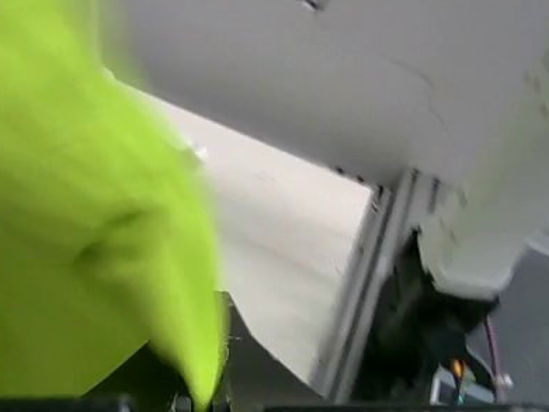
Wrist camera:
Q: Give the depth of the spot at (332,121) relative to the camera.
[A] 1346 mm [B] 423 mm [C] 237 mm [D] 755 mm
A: D
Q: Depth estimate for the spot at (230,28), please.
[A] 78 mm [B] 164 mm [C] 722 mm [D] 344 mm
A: C
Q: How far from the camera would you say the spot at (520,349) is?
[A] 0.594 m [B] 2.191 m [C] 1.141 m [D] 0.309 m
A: A
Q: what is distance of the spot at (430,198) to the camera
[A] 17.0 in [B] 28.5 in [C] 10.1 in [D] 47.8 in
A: B
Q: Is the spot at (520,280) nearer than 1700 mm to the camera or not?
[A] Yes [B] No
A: A
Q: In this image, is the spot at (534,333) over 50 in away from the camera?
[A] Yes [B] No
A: B
